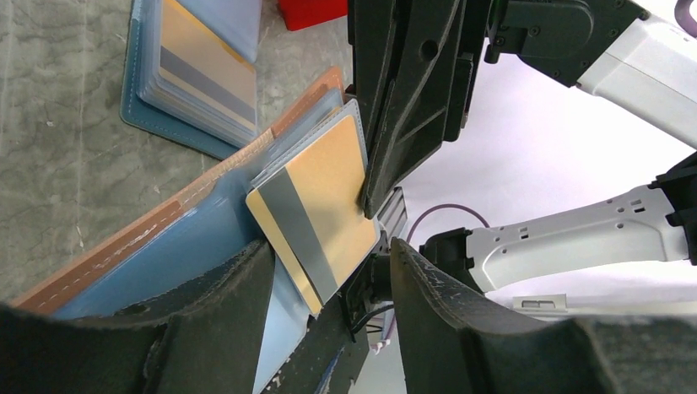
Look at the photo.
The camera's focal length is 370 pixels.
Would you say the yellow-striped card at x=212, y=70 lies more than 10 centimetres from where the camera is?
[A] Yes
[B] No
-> [A]
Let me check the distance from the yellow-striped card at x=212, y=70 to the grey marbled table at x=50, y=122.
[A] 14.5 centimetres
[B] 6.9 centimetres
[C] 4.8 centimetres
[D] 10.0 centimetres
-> [D]
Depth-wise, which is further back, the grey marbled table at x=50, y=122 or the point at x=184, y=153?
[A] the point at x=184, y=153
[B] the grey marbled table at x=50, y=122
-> [A]
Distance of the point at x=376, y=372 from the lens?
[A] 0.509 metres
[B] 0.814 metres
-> [A]
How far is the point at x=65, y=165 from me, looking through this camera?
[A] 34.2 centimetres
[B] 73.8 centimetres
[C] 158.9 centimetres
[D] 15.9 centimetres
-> [D]
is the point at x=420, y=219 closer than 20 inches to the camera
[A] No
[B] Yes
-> [A]
